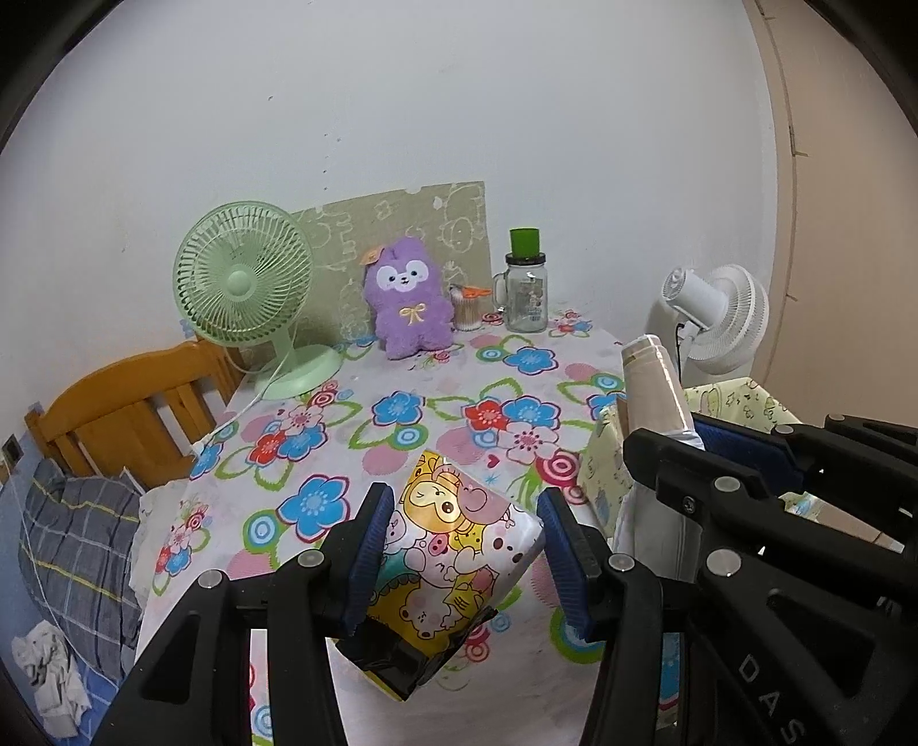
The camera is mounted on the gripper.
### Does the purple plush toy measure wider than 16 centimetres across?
no

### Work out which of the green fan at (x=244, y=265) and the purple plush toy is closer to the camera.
the green fan

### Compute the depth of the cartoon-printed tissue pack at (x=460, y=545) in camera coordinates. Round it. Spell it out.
ten centimetres

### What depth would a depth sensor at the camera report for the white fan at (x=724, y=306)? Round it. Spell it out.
sixty-four centimetres

